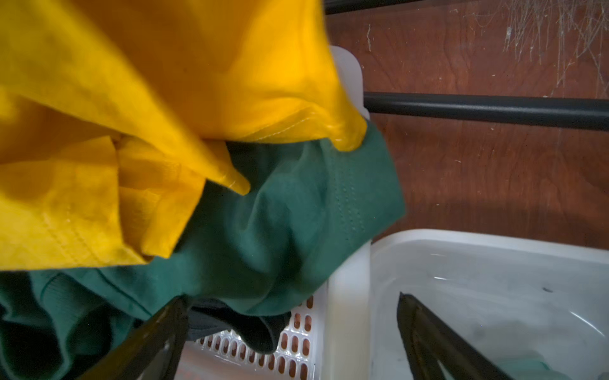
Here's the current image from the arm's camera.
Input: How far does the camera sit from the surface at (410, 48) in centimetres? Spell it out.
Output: twenty-five centimetres
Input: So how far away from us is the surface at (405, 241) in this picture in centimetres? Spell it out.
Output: twelve centimetres
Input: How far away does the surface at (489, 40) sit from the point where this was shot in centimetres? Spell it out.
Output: twenty-two centimetres
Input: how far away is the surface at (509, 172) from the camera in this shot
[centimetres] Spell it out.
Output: seventeen centimetres
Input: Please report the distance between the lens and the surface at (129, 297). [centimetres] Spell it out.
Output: ten centimetres
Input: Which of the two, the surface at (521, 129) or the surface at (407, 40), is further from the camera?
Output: the surface at (407, 40)
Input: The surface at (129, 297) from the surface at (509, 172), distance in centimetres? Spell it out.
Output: twenty-seven centimetres
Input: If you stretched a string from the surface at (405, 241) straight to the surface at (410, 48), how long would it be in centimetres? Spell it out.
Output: twenty-four centimetres
